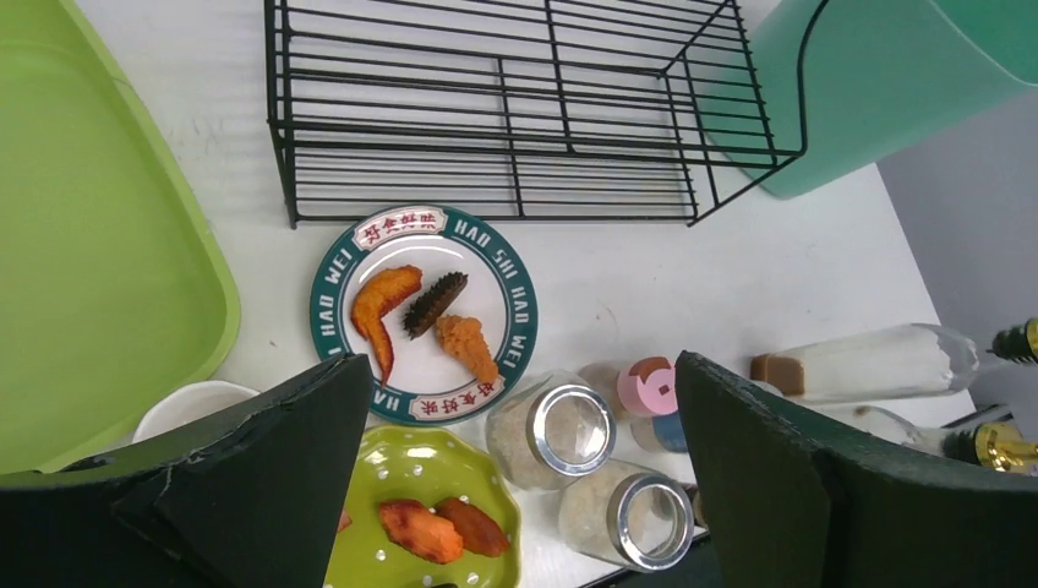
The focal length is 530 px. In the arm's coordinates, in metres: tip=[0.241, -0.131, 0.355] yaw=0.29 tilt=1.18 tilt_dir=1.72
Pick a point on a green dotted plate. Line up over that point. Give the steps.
Green dotted plate: pixel (420, 464)
Spot straight below the gripper: (398, 423)
Error right in the picture ≈ 0.023 m
Error up in the picture ≈ -0.033 m
Picture right, in the arm's axes = (cos(yaw), sin(yaw)) = (cos(0.29), sin(0.29)) = (0.958, 0.286)
Picture up, in the arm's axes = (-sin(yaw), cos(yaw)) = (-0.286, 0.958)
Move = error right × picture right + error up × picture up = 0.023 × (0.958, 0.286) + (-0.033) × (-0.286, 0.958) = (0.031, -0.025) m
Goal = tip + move = (0.241, -0.131) + (0.031, -0.025) = (0.272, -0.156) m
Length of the move = √(0.031² + (-0.025)²) = 0.040 m
Lined up already (within 0.02 m)? 0.040 ≥ 0.02, so no
